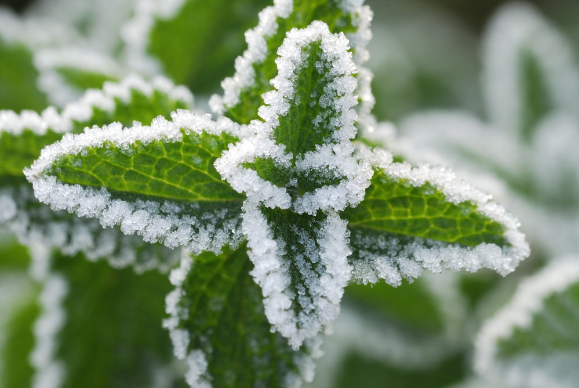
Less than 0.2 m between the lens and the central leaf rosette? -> yes
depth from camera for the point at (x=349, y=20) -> Its depth is about 0.088 m.
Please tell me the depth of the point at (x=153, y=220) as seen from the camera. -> The depth is 0.082 m.
